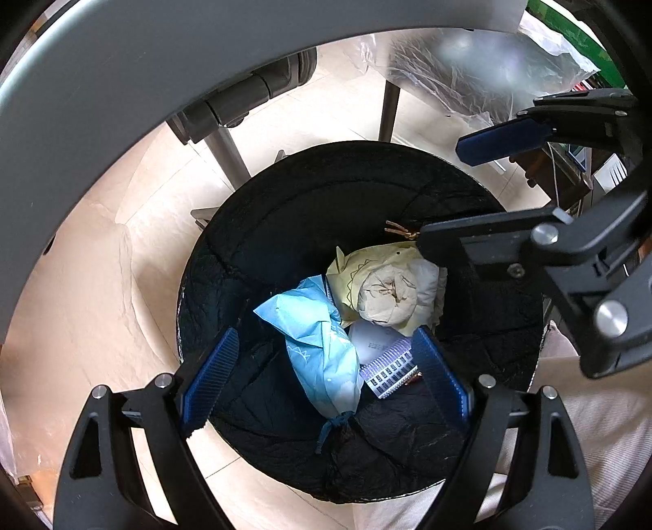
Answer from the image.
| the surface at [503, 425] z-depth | 4.1 cm. |
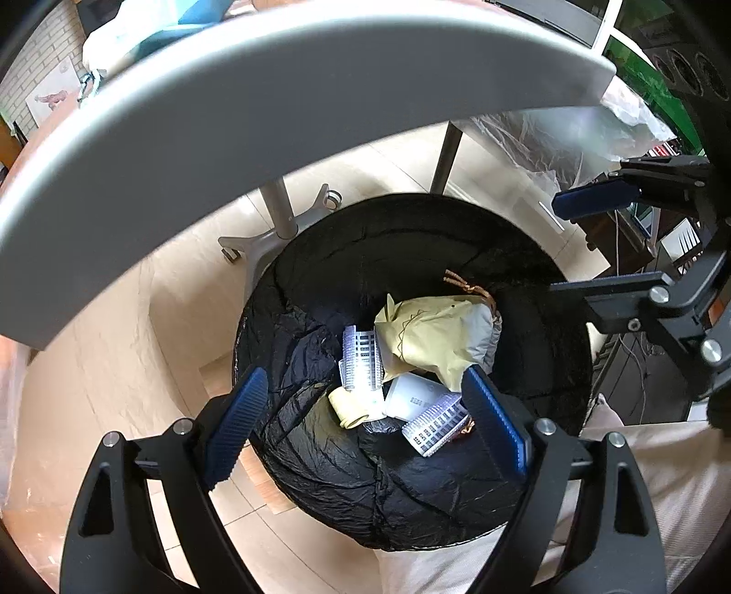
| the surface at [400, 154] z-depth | 109.4 cm. |
